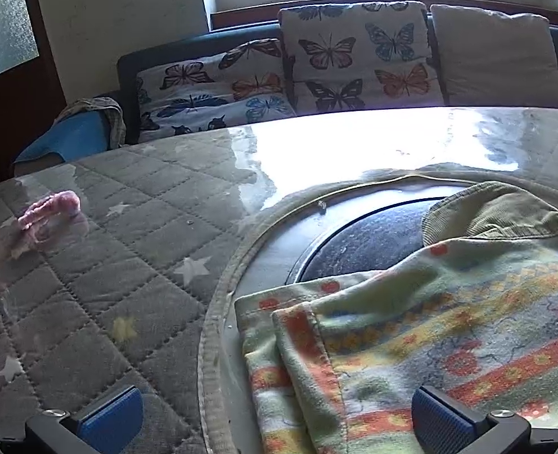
Question: For the log: distance between the point at (512, 116) and the point at (466, 116)? (Unit: millimeters)
Answer: They're about 65 millimeters apart.

Question: Is a round dark hotplate in the frame? (Y/N)
Answer: Y.

Question: From the point at (123, 383), how far is the quilted counter at (95, 287)? (Unit: millimeters)
If it isn't there, say 'N/A'.
Answer: Roughly 94 millimeters in a straight line.

Question: Would you say the folded patterned garment at (500, 332) sits under 70 millimeters away from the camera? (Y/N)
If it isn't there, say 'N/A'.
Answer: N.

